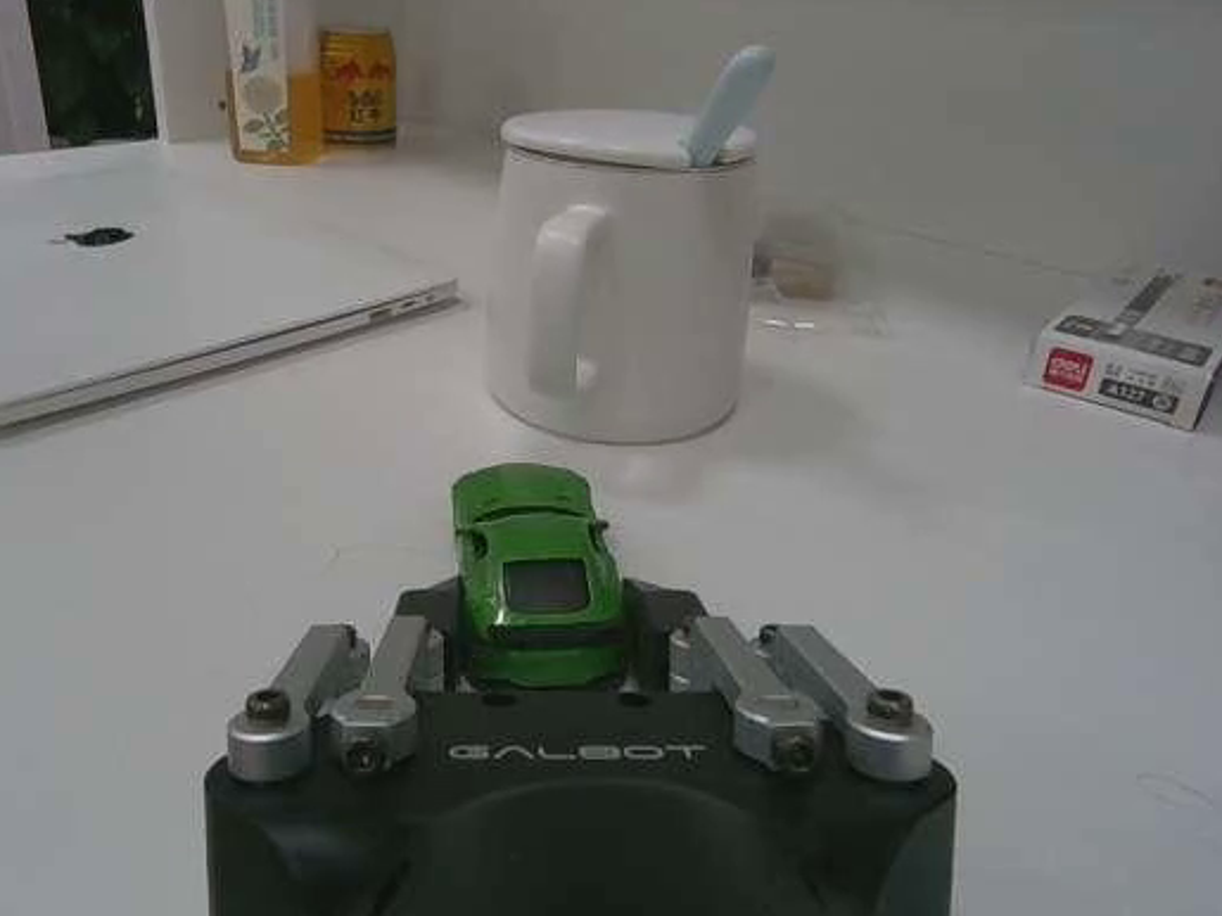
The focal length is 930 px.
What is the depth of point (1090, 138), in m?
0.479
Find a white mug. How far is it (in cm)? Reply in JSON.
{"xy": [618, 276], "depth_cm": 28.0}
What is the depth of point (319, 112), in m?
0.682
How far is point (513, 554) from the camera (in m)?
0.207
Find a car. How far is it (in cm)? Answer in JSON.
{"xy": [532, 537], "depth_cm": 21.3}
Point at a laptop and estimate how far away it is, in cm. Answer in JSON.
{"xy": [110, 285], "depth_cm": 39.8}
